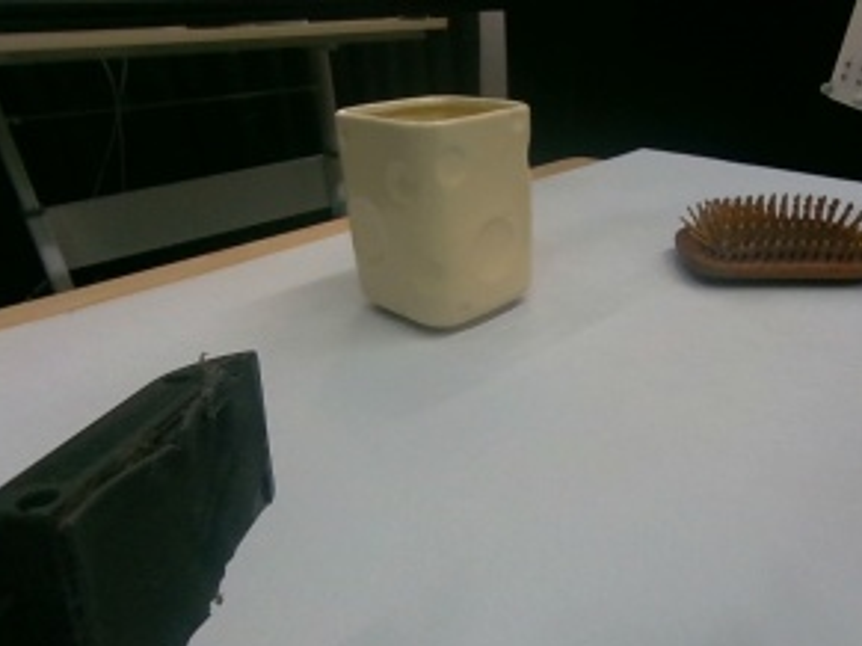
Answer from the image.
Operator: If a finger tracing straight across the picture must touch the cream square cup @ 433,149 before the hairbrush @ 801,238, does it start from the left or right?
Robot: Left
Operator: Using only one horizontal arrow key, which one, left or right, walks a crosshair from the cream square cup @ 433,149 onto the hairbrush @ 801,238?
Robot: Right
